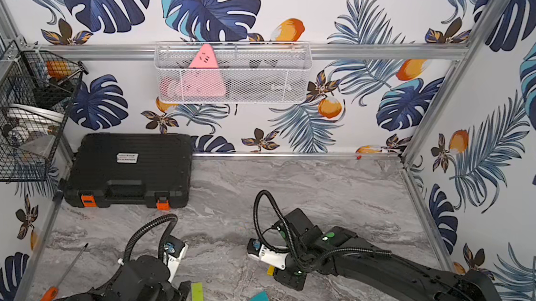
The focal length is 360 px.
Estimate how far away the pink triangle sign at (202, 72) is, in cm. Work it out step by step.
True size ≈ 11.9 cm
Endpoints: (202, 48), (202, 96)
Size in the image = 96 − 48 = 48 px
Distance from the camera = focal length × true size / size in the image = 360 × 11.9 / 48 = 89.2 cm
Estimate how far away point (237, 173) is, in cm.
119.5
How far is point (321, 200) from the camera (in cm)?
111.8
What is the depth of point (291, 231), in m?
0.710
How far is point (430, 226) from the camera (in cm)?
111.5
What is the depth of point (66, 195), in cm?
105.5
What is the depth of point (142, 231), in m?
0.489
